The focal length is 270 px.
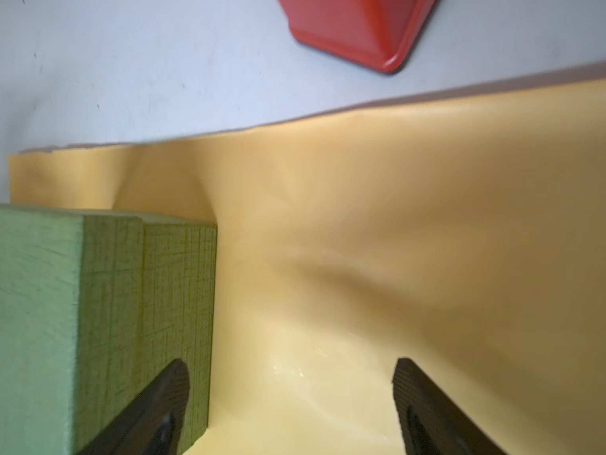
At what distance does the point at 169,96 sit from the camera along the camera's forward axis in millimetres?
184

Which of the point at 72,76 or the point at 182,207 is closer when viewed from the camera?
the point at 182,207

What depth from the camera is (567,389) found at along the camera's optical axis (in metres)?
0.093

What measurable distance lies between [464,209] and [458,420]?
6.7cm

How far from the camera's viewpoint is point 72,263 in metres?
0.100

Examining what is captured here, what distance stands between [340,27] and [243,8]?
0.088 meters

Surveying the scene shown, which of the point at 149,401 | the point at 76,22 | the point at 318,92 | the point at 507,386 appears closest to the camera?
the point at 149,401

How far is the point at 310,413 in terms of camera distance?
13.5 cm

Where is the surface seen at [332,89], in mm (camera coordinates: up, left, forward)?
(63, -14, 129)

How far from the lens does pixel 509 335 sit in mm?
100

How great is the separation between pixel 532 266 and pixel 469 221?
2.4 cm

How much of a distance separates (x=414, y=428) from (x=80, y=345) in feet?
0.420

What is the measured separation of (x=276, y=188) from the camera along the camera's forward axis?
0.469ft

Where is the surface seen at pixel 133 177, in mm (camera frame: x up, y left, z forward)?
(37, 134, 202)

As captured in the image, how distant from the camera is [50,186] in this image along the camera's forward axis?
0.885ft

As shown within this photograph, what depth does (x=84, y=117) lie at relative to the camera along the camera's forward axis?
0.786ft

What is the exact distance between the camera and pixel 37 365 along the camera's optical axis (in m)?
0.111

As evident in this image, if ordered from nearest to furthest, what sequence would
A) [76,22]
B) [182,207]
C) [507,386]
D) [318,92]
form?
[507,386], [318,92], [182,207], [76,22]

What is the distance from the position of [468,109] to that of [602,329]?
81 millimetres

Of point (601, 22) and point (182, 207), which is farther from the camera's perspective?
point (182, 207)

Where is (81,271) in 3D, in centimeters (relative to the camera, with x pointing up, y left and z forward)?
(-1.6, 8.8, 10.0)

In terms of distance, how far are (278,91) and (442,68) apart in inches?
3.07

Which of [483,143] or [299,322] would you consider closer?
[483,143]
